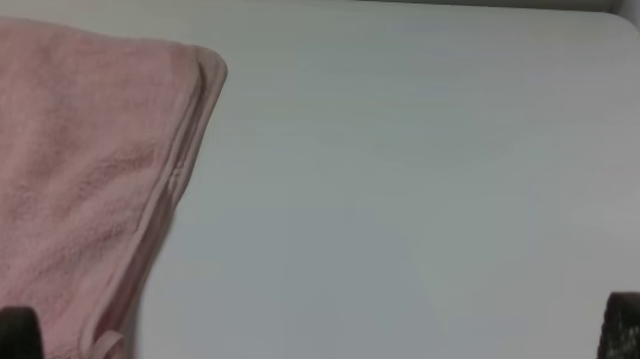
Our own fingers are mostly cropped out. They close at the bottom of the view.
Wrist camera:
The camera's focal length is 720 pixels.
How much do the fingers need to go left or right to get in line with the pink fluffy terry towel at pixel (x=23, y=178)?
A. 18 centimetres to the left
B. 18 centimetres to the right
A
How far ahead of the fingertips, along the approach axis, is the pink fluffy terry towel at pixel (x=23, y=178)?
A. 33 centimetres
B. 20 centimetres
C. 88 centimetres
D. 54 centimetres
A
